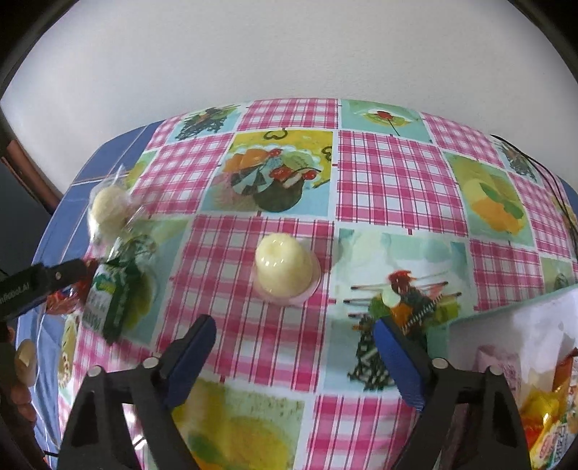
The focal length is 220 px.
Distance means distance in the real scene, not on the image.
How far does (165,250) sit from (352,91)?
306mm

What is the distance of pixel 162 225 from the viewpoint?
189mm

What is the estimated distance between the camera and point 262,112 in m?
0.248

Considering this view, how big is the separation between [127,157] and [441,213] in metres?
0.447

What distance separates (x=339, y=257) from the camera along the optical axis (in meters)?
0.156

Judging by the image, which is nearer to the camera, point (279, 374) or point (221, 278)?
point (279, 374)

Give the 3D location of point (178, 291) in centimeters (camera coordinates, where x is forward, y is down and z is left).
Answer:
(15.8, 3.0, 9.0)

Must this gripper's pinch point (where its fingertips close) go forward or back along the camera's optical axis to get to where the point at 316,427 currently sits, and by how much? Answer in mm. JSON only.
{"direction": "back", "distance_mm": 22}

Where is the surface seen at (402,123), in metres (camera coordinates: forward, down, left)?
(0.219, -0.166, -0.138)

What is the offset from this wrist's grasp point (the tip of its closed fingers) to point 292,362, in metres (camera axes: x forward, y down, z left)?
(0.000, 0.031, 0.002)

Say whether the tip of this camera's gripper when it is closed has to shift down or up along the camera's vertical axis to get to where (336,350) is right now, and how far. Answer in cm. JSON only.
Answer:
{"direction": "down", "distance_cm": 2.4}

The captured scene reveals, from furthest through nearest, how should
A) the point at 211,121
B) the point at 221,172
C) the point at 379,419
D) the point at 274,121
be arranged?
the point at 211,121
the point at 274,121
the point at 221,172
the point at 379,419

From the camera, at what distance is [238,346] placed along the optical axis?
0.136m

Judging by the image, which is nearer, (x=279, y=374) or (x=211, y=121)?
(x=279, y=374)

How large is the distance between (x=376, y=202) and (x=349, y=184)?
0.096 feet

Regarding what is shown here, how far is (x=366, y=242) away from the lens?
6.25 inches

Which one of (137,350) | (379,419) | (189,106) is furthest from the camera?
(189,106)

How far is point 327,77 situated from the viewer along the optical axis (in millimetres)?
231

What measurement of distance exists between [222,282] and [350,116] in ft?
0.778

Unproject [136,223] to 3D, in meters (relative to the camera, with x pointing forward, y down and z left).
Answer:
(0.194, -0.033, 0.167)

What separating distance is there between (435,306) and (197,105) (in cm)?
41.7

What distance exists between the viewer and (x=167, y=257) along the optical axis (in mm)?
173

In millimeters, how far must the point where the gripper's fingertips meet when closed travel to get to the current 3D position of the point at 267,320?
24

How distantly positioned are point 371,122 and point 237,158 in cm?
16.3

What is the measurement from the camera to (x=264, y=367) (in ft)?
0.422

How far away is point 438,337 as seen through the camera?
103 millimetres

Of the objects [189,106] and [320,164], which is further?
[189,106]
